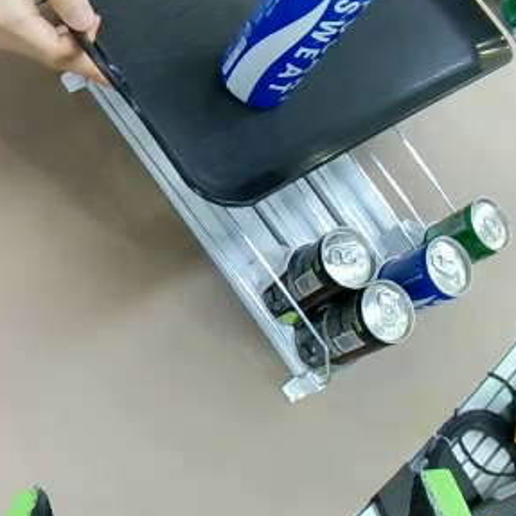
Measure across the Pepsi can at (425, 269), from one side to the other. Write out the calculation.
True span ≈ 5.0 cm
Edges: (414, 248), (441, 301)
Span in pixels = √((441 − 414)² + (301 − 248)²) = 59 px
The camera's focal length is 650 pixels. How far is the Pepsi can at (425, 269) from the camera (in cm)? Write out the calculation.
Distance from the camera = focal length × true span ÷ span in pixels = 650 × 5.0 ÷ 59 = 55.1 cm
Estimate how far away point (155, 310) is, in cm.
57.1
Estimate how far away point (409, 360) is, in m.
0.65
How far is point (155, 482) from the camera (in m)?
0.53
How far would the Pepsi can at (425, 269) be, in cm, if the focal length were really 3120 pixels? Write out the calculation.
Distance from the camera = focal length × true span ÷ span in pixels = 3120 × 5.0 ÷ 59 = 264.4 cm
